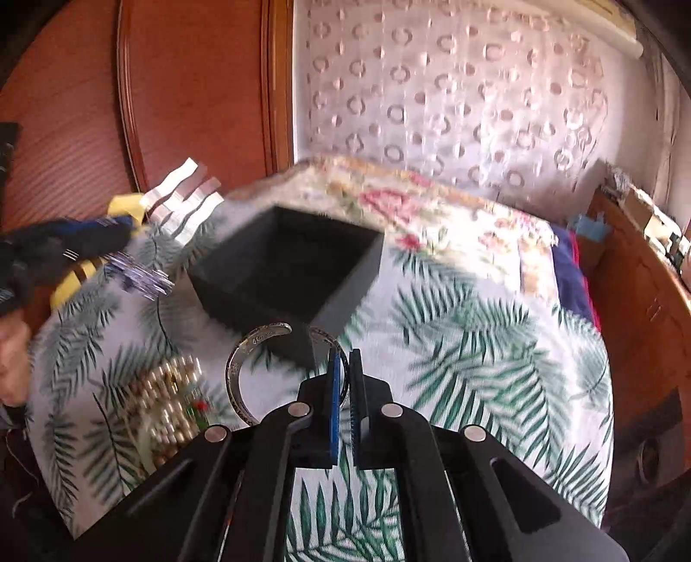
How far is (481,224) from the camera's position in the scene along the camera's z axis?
3.183ft

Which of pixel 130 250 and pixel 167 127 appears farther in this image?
pixel 167 127

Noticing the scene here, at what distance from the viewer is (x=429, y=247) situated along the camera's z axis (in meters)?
0.815

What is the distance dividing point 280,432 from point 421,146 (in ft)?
6.817

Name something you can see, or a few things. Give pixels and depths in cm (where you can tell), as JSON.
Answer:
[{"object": "silver open bangle", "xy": [242, 372]}, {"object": "wooden headboard", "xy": [182, 87]}, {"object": "black open box", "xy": [290, 277], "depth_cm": 26.8}]

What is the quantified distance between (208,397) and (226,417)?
24mm

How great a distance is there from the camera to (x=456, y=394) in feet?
0.599

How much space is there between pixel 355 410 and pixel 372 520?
0.109m

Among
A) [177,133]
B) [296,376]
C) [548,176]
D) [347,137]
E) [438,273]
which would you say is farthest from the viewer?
[347,137]

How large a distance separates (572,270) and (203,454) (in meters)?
1.199

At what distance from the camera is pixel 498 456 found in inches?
2.14

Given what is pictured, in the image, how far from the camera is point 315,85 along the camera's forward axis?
167.5 cm

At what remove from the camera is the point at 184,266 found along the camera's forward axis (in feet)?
0.949

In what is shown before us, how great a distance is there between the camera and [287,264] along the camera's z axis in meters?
0.284

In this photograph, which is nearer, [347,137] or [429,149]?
[429,149]

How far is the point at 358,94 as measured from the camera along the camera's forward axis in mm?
1620

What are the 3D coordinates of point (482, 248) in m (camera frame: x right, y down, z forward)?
(0.487, -0.151, 0.838)

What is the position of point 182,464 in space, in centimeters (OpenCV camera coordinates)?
(-4.4, 4.7, 5.1)
